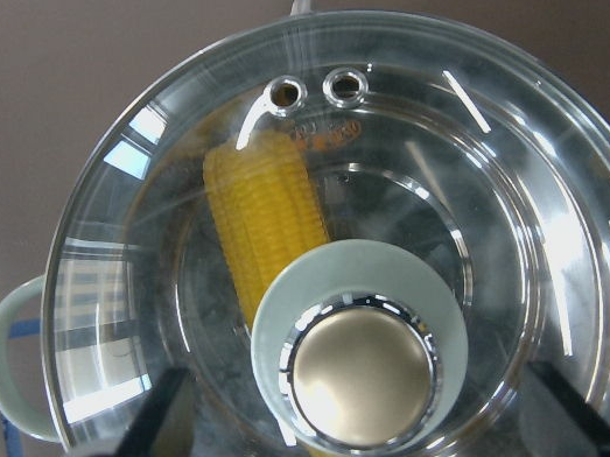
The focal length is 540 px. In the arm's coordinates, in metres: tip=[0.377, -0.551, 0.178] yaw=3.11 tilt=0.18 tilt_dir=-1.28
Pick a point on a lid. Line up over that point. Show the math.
Lid: at (584, 273)
Going straight down, the gripper lands at: (352, 376)
Error right in the picture ≈ 0.098 m
Error up in the picture ≈ 0.021 m
Picture right, in the arm's axes = (cos(yaw), sin(yaw)) = (cos(3.11), sin(3.11)) = (-1.000, 0.032)
Picture up, in the arm's axes = (-sin(yaw), cos(yaw)) = (-0.032, -1.000)
Move = error right · picture right + error up · picture up = 0.098 · (-1.000, 0.032) + 0.021 · (-0.032, -1.000) = (-0.099, -0.018) m
Target = tip + move = (0.377, -0.551) + (-0.099, -0.018) = (0.278, -0.569) m
Length of the move = √((-0.099)² + (-0.018)²) = 0.101 m
Lined up before moving (within 0.02 m)? 0.101 ≥ 0.02, so no
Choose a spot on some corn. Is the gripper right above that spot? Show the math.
Corn: at (260, 195)
Going straight down, the gripper lands at: (352, 376)
Error right in the picture ≈ -0.040 m
Error up in the picture ≈ 0.058 m
Picture right, in the arm's axes = (cos(yaw), sin(yaw)) = (cos(3.11), sin(3.11)) = (-1.000, 0.032)
Picture up, in the arm's axes = (-sin(yaw), cos(yaw)) = (-0.032, -1.000)
Move = error right · picture right + error up · picture up = -0.040 · (-1.000, 0.032) + 0.058 · (-0.032, -1.000) = (0.038, -0.059) m
Target = tip + move = (0.377, -0.551) + (0.038, -0.059) = (0.415, -0.610) m
Length of the move = √(0.038² + (-0.059)²) = 0.070 m
Lined up (within 0.02 m)? 0.070 ≥ 0.02, so no
